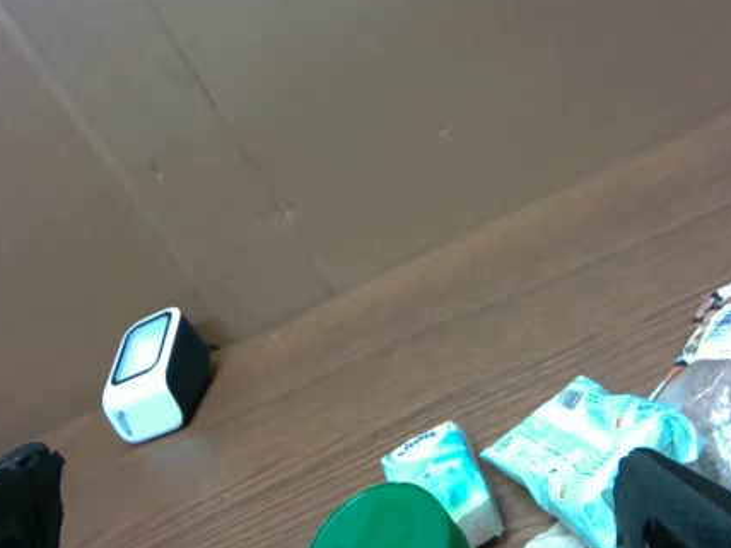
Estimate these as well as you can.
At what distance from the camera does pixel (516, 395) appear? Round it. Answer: around 37 cm
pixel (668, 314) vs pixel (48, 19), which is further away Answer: pixel (48, 19)
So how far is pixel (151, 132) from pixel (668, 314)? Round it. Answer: around 51 cm
